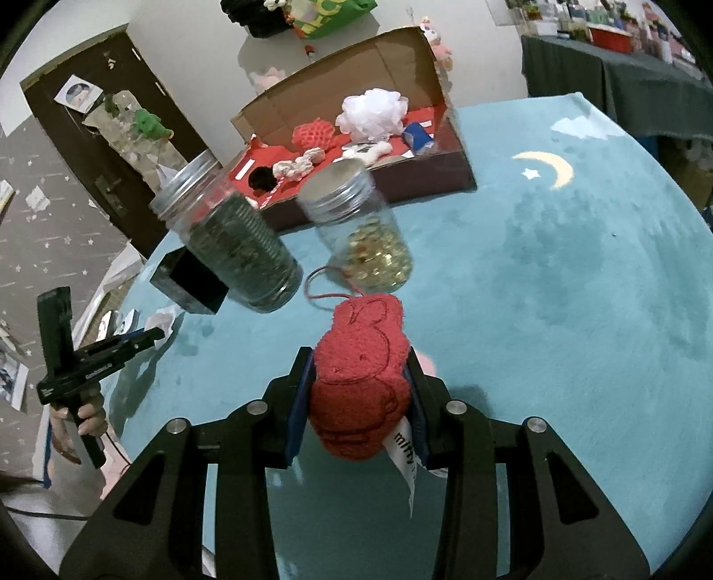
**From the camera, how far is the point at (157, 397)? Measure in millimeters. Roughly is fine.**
217 mm.

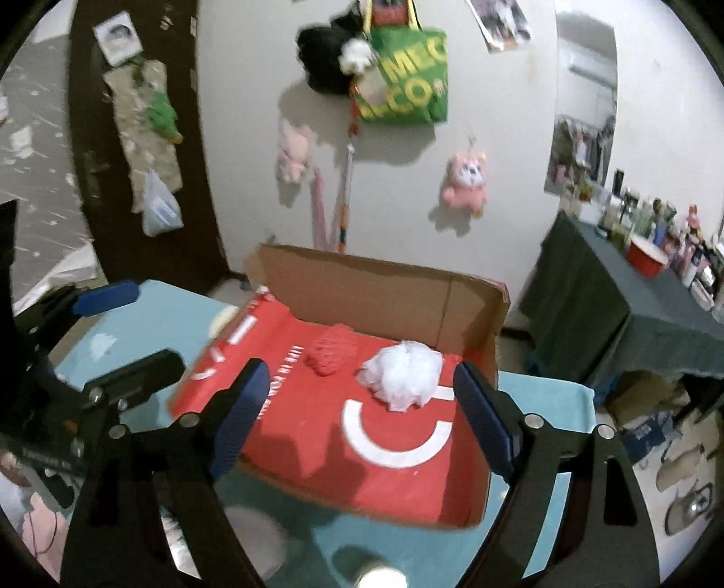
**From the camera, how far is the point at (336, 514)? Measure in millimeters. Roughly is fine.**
223 mm.

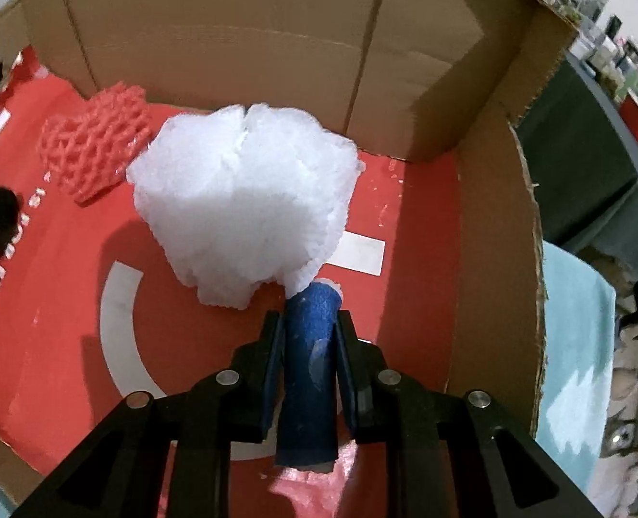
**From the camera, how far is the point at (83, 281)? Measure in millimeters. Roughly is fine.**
123 mm.

